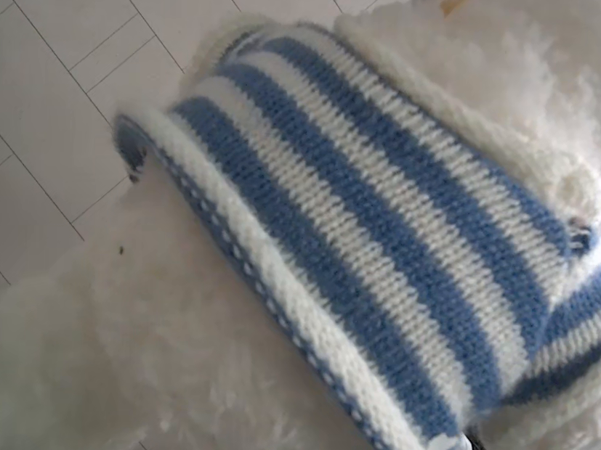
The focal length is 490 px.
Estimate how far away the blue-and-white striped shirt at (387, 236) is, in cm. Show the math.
True size ≈ 5.3 cm
Opposite edges: (278, 324), (486, 157)
Apparent size = √((486 − 278)² + (324 − 157)²) = 267 px
Depth = focal length × true size ÷ apparent size = 490 × 5.3 ÷ 267 = 9.7 cm
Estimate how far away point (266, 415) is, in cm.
10.3
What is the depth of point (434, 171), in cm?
10.0
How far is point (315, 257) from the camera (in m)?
0.095
